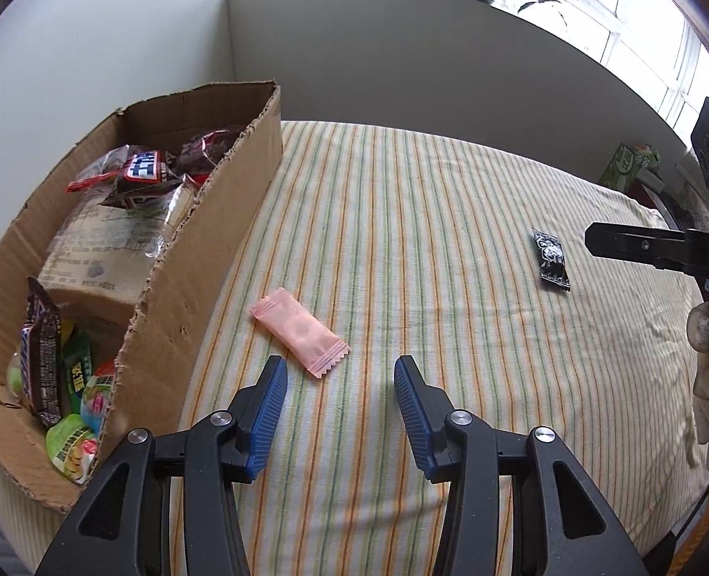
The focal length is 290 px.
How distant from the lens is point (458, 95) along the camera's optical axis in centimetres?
53.8

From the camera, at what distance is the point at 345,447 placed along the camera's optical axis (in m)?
0.11

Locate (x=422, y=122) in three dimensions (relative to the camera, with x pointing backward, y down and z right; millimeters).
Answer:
(-611, -399, 169)

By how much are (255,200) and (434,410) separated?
14.8cm

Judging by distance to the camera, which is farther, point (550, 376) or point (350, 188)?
point (350, 188)

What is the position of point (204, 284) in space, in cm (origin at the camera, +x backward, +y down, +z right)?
(-11.4, -0.1, -6.5)

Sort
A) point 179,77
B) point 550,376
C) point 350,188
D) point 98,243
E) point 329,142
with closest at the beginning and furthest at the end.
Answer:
point 98,243, point 550,376, point 350,188, point 329,142, point 179,77

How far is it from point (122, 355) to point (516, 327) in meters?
0.18

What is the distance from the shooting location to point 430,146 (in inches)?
9.32

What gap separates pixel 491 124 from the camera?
58.8 cm

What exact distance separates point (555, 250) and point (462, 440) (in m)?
0.17

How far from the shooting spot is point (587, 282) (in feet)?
0.57

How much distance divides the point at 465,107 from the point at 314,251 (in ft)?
2.11

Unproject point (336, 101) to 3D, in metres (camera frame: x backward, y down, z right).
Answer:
(-0.576, -0.432, -0.036)

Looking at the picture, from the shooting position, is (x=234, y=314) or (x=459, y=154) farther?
(x=459, y=154)

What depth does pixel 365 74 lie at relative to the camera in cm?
51.7

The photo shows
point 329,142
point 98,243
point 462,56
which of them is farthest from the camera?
point 462,56

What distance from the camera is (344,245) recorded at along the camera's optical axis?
16.5cm

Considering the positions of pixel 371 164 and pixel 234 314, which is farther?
pixel 371 164

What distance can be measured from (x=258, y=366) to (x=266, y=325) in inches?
0.79

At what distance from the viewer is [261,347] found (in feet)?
0.42

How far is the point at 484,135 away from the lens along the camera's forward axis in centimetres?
61.9

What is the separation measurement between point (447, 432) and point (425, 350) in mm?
64
